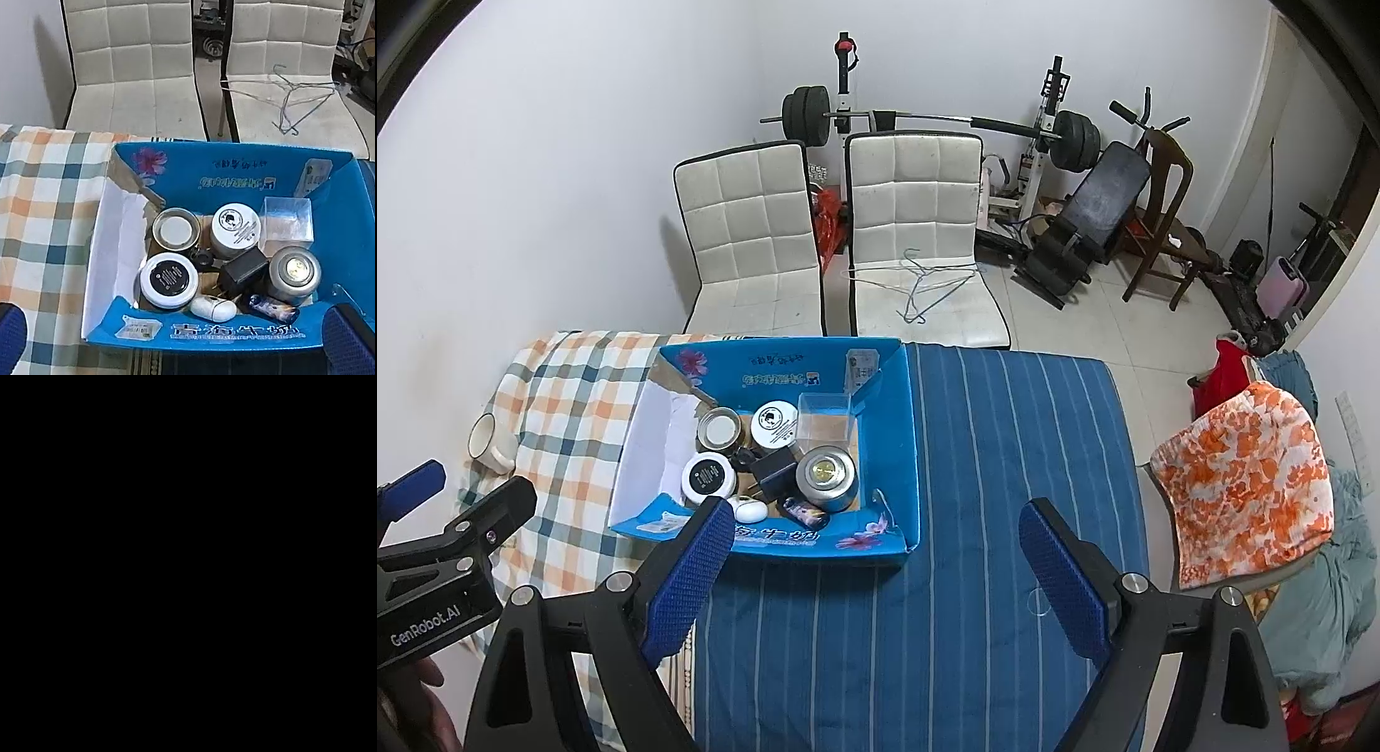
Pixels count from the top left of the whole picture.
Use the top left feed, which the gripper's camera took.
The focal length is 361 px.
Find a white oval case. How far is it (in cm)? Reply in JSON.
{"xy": [213, 307], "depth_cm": 41.4}
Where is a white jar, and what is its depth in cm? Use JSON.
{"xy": [233, 230], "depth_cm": 47.6}
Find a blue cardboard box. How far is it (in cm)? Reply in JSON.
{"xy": [371, 223], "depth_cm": 40.1}
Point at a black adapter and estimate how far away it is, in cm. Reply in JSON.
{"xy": [244, 269], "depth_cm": 42.9}
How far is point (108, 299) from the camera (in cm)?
41.8
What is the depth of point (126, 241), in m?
0.474
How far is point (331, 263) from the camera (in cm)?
44.5
